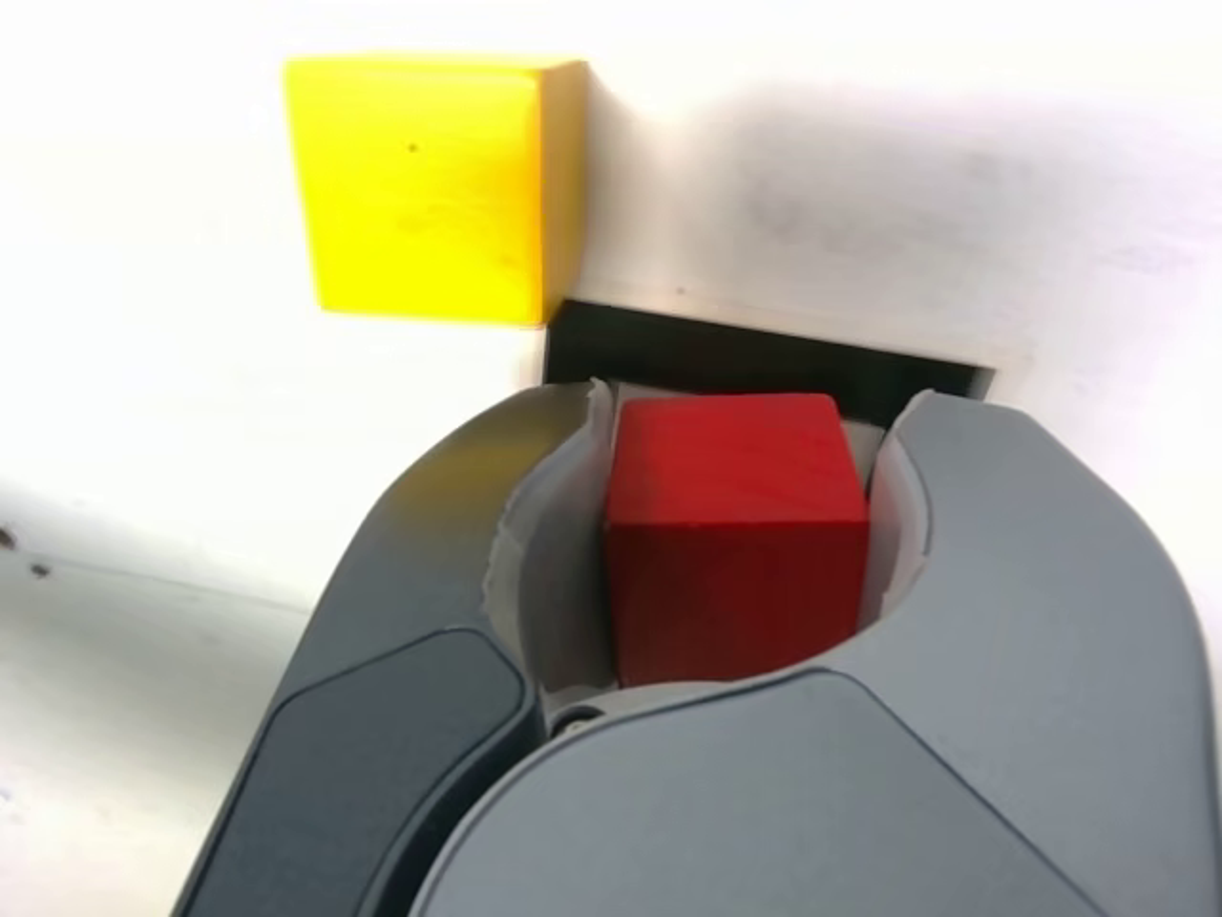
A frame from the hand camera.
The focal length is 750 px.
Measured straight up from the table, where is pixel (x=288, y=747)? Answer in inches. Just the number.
4.6
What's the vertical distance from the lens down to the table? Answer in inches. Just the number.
6.1
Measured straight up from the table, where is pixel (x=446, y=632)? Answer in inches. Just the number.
4.0
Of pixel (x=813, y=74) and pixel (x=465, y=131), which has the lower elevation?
pixel (x=813, y=74)
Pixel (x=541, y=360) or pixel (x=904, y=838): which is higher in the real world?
pixel (x=904, y=838)
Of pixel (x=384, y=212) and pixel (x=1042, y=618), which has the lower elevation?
pixel (x=384, y=212)
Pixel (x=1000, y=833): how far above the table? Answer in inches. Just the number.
4.8
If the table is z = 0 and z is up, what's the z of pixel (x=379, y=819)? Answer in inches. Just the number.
4.8
